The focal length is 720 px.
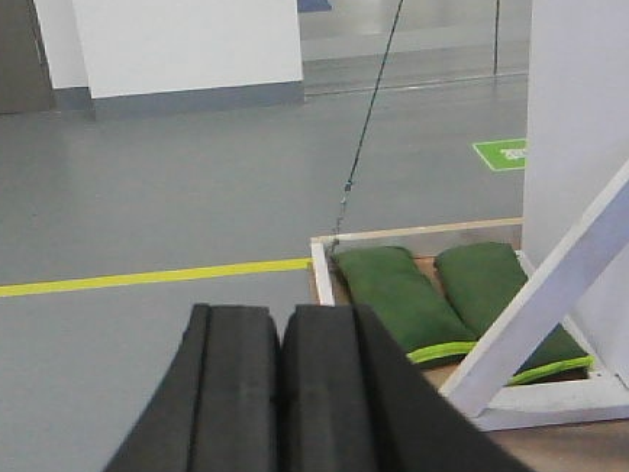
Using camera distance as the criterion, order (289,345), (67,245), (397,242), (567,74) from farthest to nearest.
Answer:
(67,245) → (397,242) → (567,74) → (289,345)

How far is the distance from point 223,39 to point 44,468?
217.0 cm

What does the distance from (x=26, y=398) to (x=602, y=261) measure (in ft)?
3.87

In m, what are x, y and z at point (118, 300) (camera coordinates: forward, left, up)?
(1.877, 0.513, -0.168)

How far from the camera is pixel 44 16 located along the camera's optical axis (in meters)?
3.25

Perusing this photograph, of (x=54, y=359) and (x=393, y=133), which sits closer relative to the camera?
(x=54, y=359)

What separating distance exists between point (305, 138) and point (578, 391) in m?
1.67

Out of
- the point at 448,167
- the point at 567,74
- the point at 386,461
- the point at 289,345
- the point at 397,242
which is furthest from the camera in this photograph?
the point at 448,167

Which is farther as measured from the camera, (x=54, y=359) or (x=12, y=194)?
(x=12, y=194)

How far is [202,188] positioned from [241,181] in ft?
0.46

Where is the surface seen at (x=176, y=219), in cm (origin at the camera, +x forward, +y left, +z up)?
(227.4, 44.2, 5.3)

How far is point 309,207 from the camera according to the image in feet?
7.47

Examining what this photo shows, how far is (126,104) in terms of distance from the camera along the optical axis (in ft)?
10.57

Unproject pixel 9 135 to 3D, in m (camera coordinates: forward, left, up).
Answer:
(3.161, 1.376, 0.453)

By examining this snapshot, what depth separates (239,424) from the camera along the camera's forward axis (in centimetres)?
8.8

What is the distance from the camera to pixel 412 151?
8.692 ft

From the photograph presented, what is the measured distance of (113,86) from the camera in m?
3.18

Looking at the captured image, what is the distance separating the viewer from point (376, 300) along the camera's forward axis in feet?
5.33

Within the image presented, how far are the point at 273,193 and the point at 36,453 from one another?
1.20 m

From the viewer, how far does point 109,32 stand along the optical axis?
306.9 centimetres

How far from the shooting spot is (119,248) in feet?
7.01

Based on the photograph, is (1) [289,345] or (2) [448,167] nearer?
(1) [289,345]

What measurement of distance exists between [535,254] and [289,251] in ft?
2.17
